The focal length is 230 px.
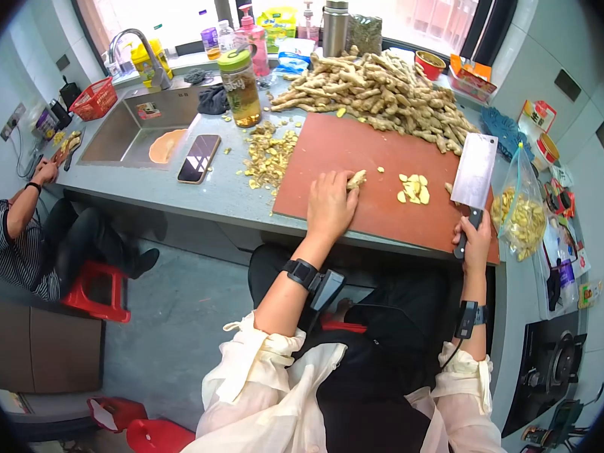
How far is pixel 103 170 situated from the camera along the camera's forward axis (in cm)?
51.3

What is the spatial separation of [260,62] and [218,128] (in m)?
0.277

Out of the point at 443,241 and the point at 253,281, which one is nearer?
the point at 443,241

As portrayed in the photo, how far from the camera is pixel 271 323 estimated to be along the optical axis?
12.19 inches

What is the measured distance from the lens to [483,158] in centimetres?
36.4

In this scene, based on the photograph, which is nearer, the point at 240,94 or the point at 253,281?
the point at 240,94

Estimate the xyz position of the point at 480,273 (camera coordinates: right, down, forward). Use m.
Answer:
(0.336, 0.091, 0.336)

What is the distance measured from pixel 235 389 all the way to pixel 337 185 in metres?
0.357

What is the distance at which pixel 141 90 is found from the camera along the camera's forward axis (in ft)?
2.365

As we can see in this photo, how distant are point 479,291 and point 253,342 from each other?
404 mm

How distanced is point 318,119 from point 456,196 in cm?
38.7

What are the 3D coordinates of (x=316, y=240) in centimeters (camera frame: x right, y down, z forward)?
(2.4, 2.3, 38.6)

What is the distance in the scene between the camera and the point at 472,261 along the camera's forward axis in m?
0.345

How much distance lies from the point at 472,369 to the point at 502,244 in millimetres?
325

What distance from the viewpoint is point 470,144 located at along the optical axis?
391 millimetres

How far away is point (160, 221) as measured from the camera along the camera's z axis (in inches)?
50.02

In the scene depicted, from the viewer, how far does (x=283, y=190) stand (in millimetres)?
470

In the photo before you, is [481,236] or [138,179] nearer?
[481,236]

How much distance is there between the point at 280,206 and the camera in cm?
45.4

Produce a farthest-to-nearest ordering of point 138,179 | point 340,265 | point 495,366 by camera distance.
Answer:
point 340,265
point 138,179
point 495,366

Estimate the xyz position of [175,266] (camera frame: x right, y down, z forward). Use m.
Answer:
(-0.748, 0.240, 1.209)

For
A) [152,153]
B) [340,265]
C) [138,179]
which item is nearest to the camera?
[138,179]

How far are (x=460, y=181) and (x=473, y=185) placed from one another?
0.111ft
